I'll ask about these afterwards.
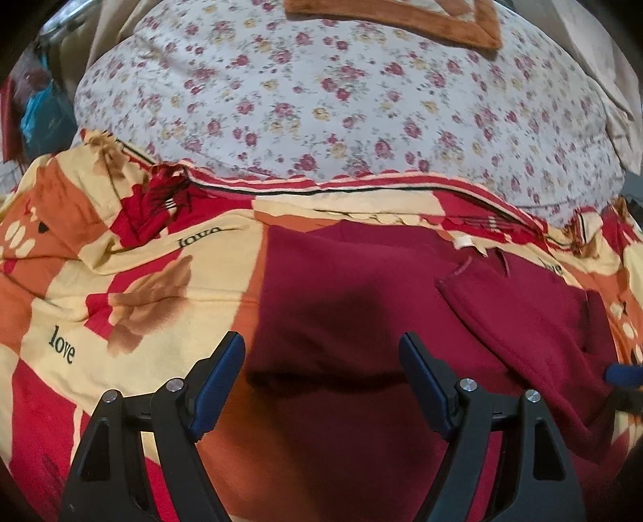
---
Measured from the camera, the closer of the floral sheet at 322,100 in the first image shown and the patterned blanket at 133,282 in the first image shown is the patterned blanket.
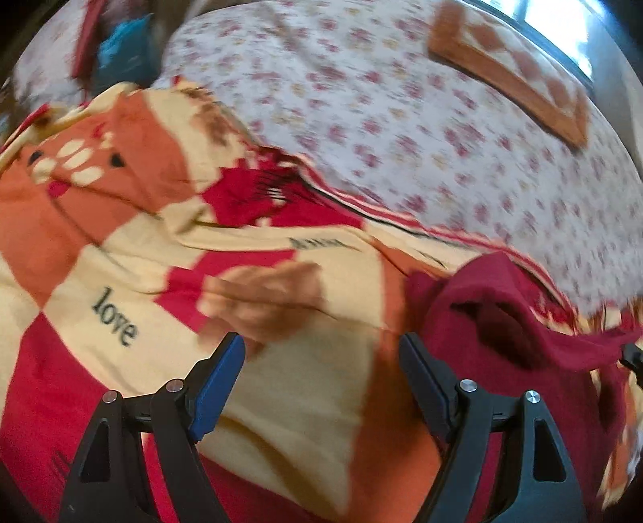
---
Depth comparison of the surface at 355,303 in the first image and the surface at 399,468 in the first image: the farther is the surface at 355,303 in the first image.
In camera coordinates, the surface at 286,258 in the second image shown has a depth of 9.5 in.
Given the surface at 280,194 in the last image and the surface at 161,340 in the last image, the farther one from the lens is the surface at 280,194 in the last image.
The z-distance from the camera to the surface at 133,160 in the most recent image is 7.4 in.
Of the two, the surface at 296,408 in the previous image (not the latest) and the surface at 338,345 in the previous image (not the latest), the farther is the surface at 338,345 in the previous image (not the latest).
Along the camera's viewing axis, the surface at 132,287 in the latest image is 6.3 in out.
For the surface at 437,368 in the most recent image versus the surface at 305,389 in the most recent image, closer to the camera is the surface at 437,368 in the most recent image.
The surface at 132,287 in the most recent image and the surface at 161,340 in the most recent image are 2.3 in apart.
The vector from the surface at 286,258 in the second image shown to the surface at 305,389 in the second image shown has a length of 5.3 in.
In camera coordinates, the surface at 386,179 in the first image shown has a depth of 13.3 in.
